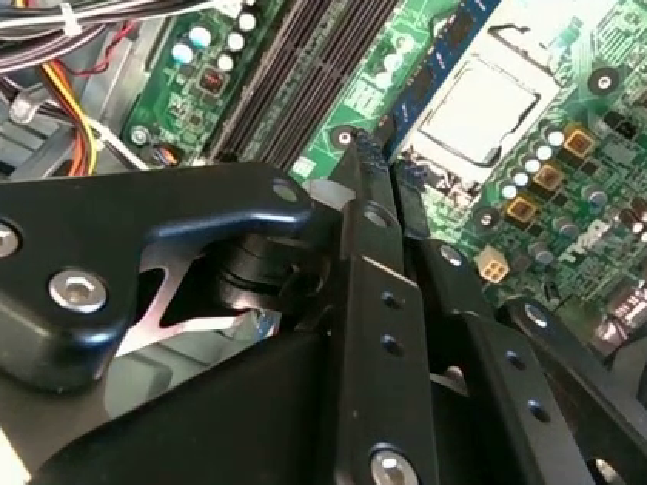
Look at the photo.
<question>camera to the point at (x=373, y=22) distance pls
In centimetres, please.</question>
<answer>22.4 cm.</answer>
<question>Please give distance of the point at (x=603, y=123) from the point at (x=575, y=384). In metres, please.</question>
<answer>0.176 m.</answer>
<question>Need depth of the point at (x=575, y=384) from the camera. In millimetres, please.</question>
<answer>105 mm.</answer>
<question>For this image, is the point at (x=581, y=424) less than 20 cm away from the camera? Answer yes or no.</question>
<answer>Yes.</answer>
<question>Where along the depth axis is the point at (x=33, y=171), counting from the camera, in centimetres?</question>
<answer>21.2 cm.</answer>
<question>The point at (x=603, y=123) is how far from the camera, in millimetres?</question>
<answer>248 mm.</answer>
